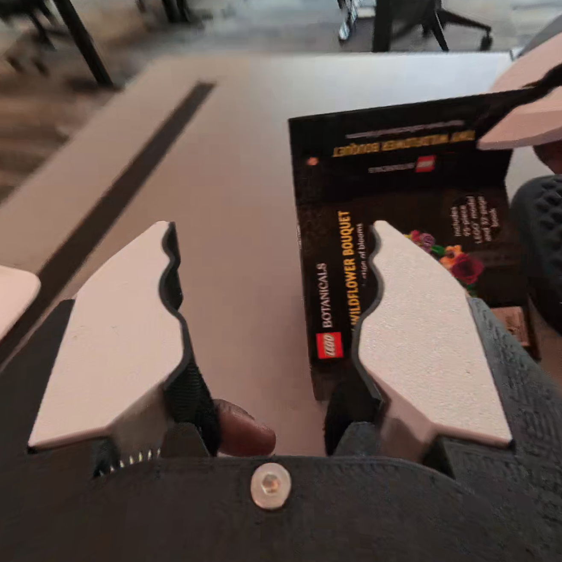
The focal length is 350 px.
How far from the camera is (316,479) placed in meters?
0.053

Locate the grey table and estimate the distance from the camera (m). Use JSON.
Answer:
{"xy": [240, 176], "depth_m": 0.430}

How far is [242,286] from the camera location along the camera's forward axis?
33.7cm

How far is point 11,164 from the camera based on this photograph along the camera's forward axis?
1834 mm

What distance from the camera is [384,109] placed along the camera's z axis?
18.1 centimetres

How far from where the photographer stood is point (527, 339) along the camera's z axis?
0.210 metres

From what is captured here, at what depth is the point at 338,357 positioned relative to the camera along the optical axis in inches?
8.56

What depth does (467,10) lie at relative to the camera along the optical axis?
211.9cm

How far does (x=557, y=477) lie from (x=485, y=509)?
1.7 cm

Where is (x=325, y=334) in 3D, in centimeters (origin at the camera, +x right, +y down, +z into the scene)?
(2.7, 3.1, 21.9)

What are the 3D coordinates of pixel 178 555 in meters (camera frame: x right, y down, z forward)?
(-0.013, 0.034, 0.046)

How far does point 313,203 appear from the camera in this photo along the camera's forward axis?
0.220m

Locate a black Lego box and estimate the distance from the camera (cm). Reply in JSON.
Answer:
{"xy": [401, 216], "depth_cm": 21.6}

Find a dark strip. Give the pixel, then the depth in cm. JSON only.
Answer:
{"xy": [112, 193], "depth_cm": 44.4}
